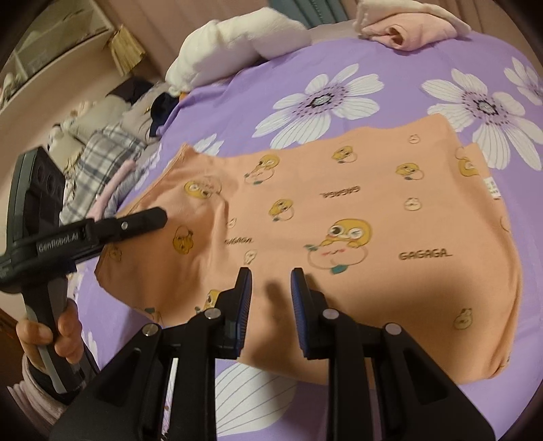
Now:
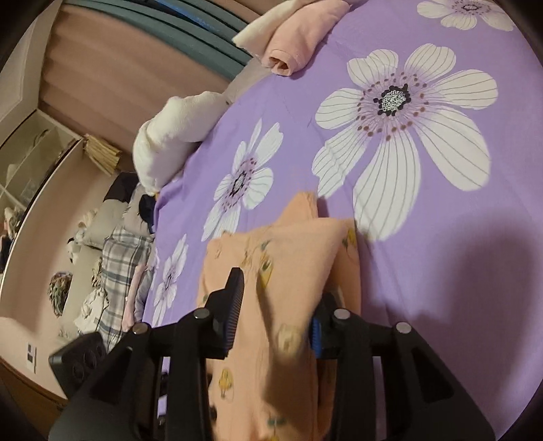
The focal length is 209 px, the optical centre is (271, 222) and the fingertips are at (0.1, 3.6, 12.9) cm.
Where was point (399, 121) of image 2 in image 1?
[493, 120]
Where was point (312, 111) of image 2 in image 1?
[418, 81]
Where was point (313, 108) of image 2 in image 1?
[419, 80]
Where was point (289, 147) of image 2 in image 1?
[394, 94]
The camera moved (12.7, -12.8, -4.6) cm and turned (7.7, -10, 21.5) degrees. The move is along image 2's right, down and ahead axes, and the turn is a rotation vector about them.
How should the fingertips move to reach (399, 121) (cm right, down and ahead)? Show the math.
Same point in image 1: (493, 120)
Lens distortion: too large to triangulate
Depth ≈ 14.4 cm
Right of the camera ≈ 11.3 cm
Down from the camera ≈ -8.9 cm
From the fingertips = (right, down, depth) - fingertips = (11.3, -8.9, 14.4) - (0.1, 3.6, 12.9) = (11.2, -12.5, 1.5) cm
Between the fingers? no
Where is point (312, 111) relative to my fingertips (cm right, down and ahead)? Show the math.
Same point in image 1: (418, 81)
Lens distortion: too large to triangulate
Depth ≈ 26.5 cm
Right of the camera ≈ 5.8 cm
Down from the camera ≈ -15.9 cm
From the fingertips = (right, down, depth) - fingertips = (5.8, -15.9, 26.5) - (0.1, 3.6, 12.9) = (5.7, -19.5, 13.6) cm
Between the fingers? no
